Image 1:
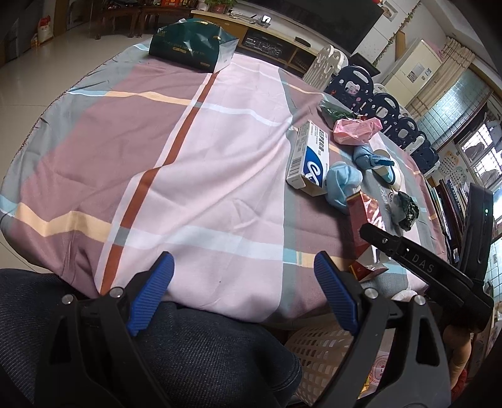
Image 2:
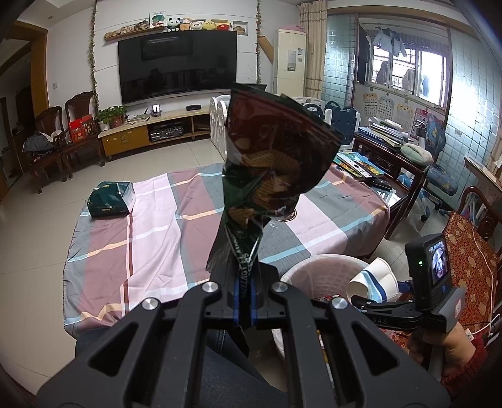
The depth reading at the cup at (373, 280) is 24 centimetres.
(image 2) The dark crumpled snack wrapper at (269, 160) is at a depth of 8 centimetres.
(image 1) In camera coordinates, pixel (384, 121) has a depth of 130 centimetres.
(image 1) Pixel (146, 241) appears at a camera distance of 13 centimetres.
